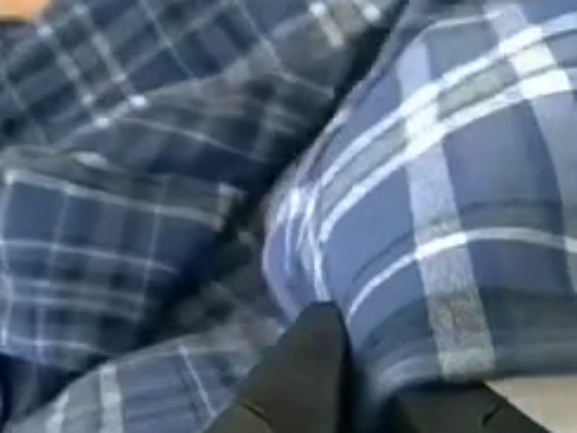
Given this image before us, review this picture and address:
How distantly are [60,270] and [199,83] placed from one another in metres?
0.10

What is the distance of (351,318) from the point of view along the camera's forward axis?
0.10 m

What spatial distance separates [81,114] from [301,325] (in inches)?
10.76

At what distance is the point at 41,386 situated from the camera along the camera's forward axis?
0.33 meters

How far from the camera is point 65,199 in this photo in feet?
1.03

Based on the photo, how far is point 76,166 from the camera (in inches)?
12.50

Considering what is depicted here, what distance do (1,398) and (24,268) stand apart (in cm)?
8.0

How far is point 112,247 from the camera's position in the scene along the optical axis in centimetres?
31.2

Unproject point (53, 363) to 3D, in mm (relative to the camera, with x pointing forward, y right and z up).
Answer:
(313, -96, -60)

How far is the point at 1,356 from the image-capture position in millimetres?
350

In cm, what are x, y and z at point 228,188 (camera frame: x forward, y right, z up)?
(32.4, -2.6, 1.2)

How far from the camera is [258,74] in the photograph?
1.056 feet

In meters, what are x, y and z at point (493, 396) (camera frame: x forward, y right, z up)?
(0.076, 0.020, -0.018)

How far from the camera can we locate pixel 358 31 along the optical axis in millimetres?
312

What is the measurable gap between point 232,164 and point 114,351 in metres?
0.09

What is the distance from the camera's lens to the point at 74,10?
350 millimetres

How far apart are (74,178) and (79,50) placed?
0.07 m

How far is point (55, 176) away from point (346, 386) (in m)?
0.25
